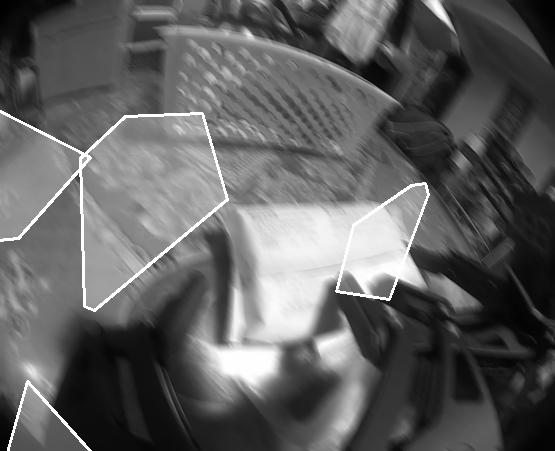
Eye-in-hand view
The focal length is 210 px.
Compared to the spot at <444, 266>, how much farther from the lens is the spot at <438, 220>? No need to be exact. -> approx. 18cm
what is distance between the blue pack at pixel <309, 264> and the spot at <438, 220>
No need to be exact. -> approx. 37cm
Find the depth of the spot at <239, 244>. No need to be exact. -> approx. 12cm
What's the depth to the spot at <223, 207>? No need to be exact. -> approx. 18cm
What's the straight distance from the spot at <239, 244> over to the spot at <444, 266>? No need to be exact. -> approx. 18cm
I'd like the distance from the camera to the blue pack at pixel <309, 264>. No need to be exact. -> approx. 12cm
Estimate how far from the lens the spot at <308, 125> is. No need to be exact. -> approx. 23cm
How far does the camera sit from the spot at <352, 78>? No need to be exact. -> approx. 18cm
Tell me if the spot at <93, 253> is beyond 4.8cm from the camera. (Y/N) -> Y
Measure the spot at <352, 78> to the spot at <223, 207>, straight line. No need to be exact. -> approx. 19cm
